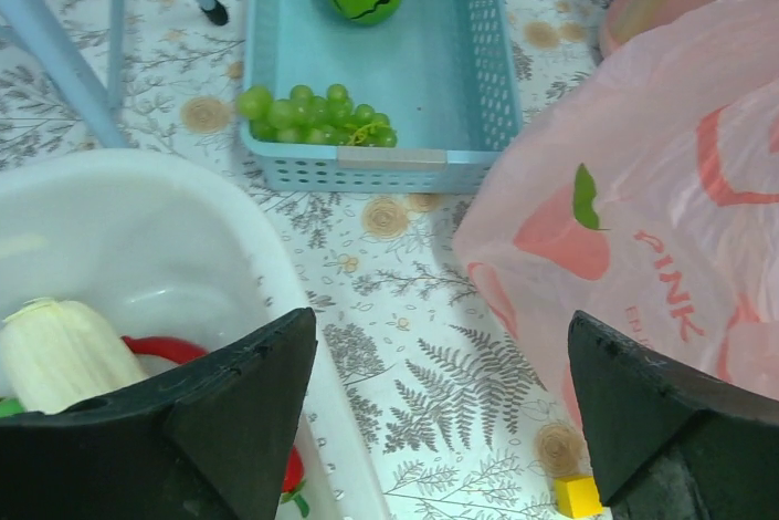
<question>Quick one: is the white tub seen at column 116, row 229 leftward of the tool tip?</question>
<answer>yes</answer>
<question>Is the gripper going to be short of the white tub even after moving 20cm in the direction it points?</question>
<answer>no</answer>
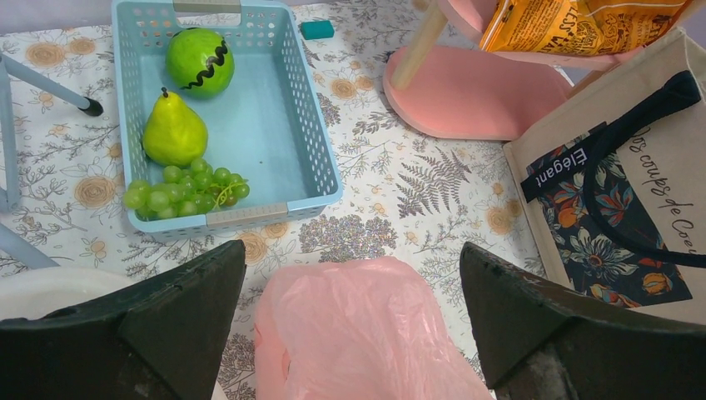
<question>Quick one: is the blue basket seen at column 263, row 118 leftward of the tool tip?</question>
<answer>yes</answer>
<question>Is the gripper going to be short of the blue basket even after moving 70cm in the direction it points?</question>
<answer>no</answer>
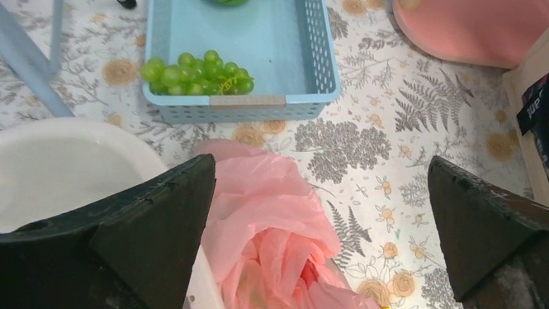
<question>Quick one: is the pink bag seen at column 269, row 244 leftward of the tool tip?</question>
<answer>yes</answer>
